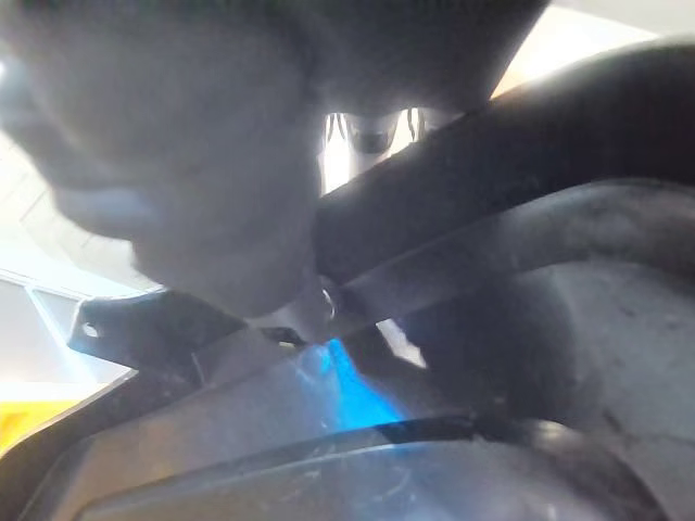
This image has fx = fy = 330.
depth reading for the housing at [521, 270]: 70 mm.
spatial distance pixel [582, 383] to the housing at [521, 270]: 35 mm.
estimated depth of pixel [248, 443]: 86 mm.
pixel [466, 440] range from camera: 74 mm.
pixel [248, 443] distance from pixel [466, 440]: 54 mm.
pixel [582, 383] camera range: 79 mm.
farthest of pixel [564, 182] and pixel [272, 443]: Pixel [272, 443].
